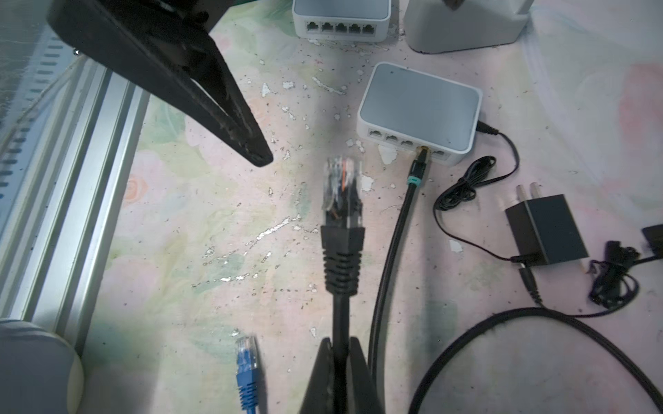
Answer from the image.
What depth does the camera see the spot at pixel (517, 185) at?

218 mm

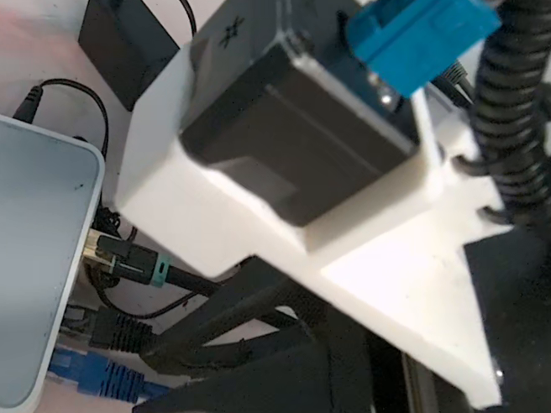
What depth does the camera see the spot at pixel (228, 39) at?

91 mm

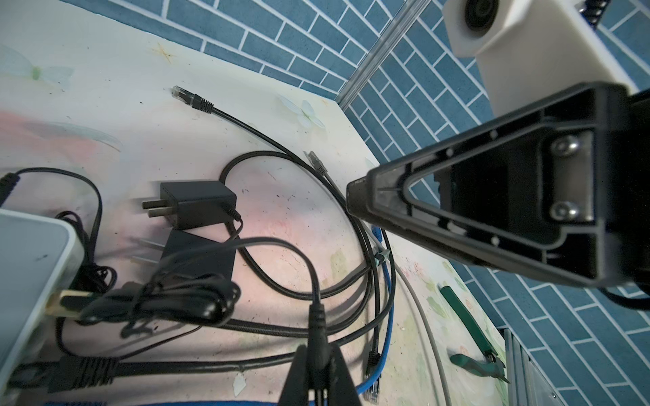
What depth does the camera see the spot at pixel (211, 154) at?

262 mm

